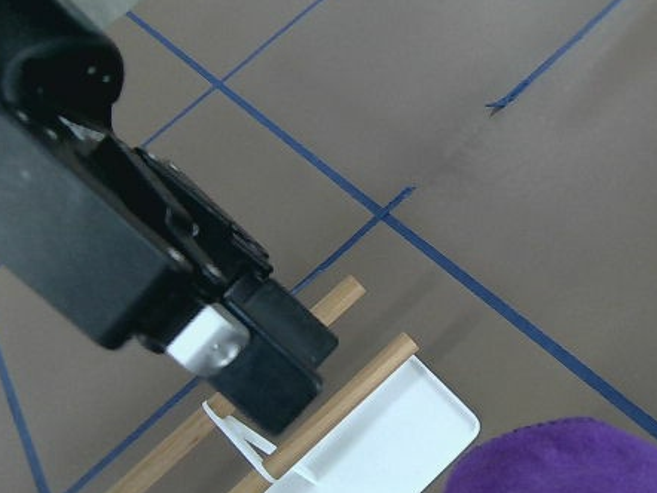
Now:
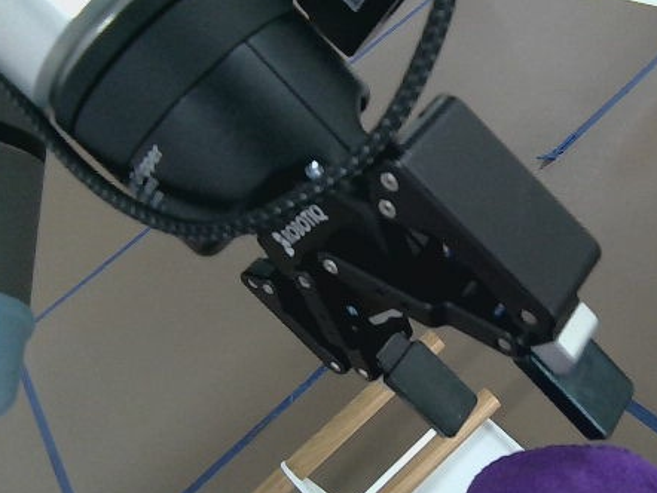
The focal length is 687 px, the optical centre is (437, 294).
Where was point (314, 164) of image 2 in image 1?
moved
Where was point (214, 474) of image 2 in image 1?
[162, 415]
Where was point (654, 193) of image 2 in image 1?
[597, 142]
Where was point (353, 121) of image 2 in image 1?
moved
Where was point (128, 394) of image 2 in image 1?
[83, 338]
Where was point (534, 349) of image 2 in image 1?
moved
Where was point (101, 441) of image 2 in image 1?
[56, 384]
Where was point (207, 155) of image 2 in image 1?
moved
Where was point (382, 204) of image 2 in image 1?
moved
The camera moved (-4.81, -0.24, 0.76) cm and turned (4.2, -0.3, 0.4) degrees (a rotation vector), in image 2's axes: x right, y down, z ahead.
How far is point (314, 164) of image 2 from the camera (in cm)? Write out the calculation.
Match in image 1: it moved, so can't triangulate
Depth by eye ≈ 17.0 cm
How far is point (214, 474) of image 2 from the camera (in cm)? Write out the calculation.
Match in image 1: (162, 415)
Lens distortion: small
Corrected for the turn = (162, 415) rotated by (-4.2, 0.3, -0.4) degrees = (163, 469)
Disparity in x = 163 - 214 = -51 px
Pixels from centre = 163 - 437 = -274 px
Depth = (focal length × move right - pixels from centre × move ahead) / disparity = (687 × (-4.81) - (-274) × 0.76) / (-51) = (-3304.47 - (-208.24)) / (-51) = -3096.23 / (-51) = 60.7 cm
